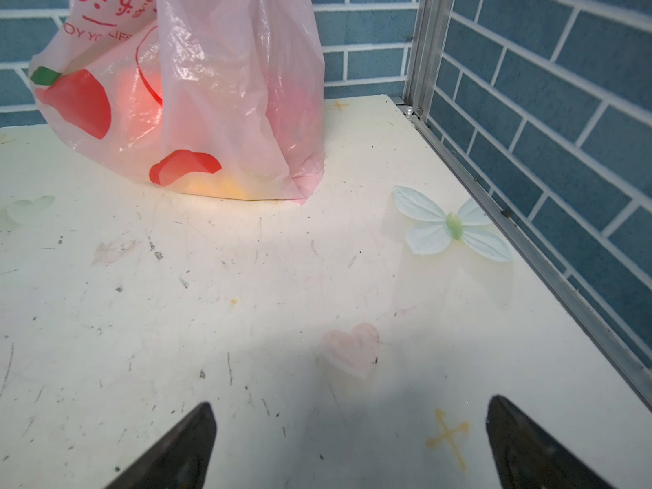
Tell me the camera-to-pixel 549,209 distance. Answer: 257 millimeters, roughly.
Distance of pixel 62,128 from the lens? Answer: Somewhere near 234 millimeters.
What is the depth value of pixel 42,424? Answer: That's 151 millimeters.
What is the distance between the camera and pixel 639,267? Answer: 190 millimeters, roughly.
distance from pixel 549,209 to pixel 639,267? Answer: 85 millimeters or so.
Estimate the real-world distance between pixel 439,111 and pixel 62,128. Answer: approx 421 millimeters
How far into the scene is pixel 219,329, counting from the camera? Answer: 181 millimeters, roughly.
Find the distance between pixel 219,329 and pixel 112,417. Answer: ~63 millimeters
